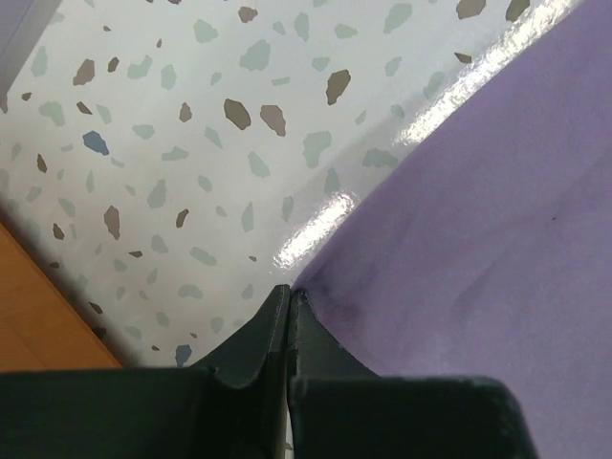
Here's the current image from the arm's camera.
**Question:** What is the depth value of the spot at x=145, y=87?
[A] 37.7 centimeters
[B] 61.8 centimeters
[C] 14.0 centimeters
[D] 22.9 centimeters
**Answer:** D

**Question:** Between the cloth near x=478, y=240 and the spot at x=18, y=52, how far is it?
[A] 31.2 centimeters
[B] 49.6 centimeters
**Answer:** A

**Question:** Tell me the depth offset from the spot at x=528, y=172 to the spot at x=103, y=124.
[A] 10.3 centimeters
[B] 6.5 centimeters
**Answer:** B

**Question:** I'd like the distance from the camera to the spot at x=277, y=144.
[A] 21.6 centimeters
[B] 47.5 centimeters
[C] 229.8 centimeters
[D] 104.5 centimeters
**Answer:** A

